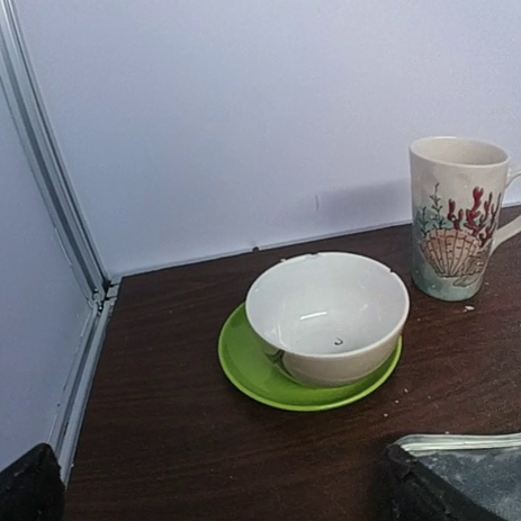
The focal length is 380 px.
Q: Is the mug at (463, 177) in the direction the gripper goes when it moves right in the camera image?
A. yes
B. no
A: A. yes
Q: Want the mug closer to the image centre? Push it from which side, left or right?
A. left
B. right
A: B. right
